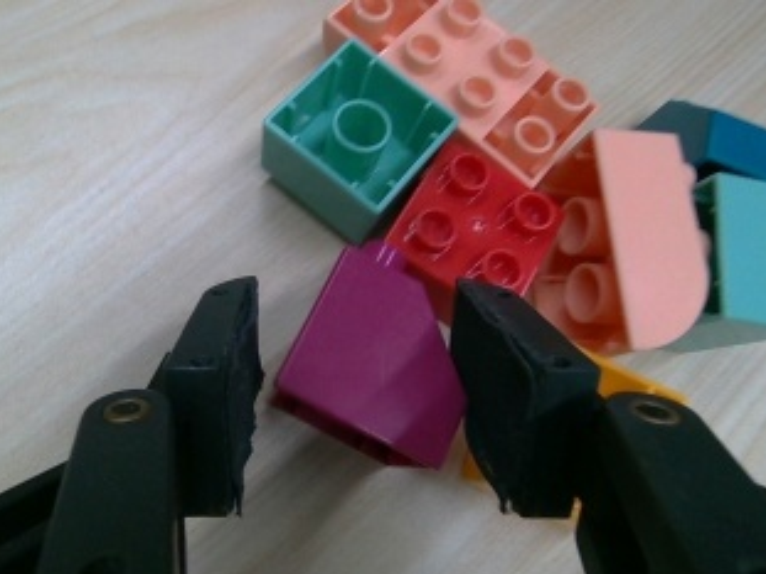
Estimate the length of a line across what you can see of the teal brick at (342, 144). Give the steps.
True size: about 3.7 cm
Opposite edges: (298, 201), (399, 74)
Apparent size = sqrt((399 - 298)^2 + (201 - 74)^2) = 162 px
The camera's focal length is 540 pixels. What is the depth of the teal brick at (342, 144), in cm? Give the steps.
Distance from the camera = focal length * true size / apparent size = 540 * 3.7 / 162 = 12.3 cm
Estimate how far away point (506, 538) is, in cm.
11.6
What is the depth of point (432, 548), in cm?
11.4
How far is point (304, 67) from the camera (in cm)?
14.6
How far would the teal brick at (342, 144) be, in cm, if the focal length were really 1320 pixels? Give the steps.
Distance from the camera = focal length * true size / apparent size = 1320 * 3.7 / 162 = 30.1 cm
